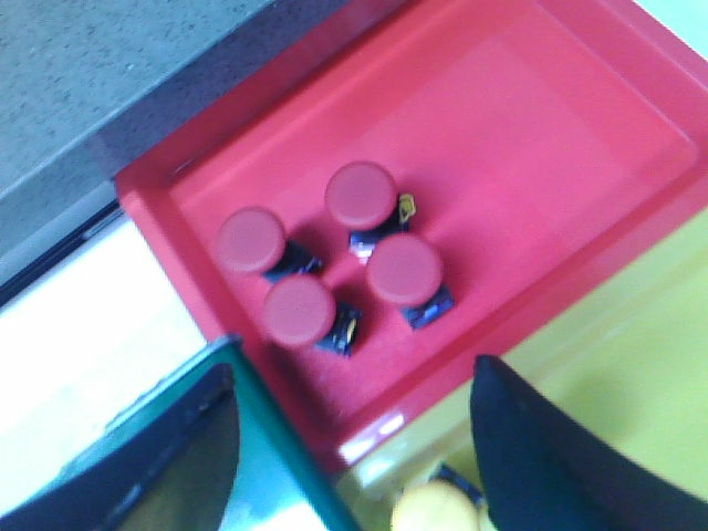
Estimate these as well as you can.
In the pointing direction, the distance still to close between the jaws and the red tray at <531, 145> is two hundred forty-six millimetres.
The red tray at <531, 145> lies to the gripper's right.
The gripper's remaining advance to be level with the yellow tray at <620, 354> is one hundred sixty-seven millimetres.
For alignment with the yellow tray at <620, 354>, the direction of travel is right.
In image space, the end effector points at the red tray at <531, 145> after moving up.
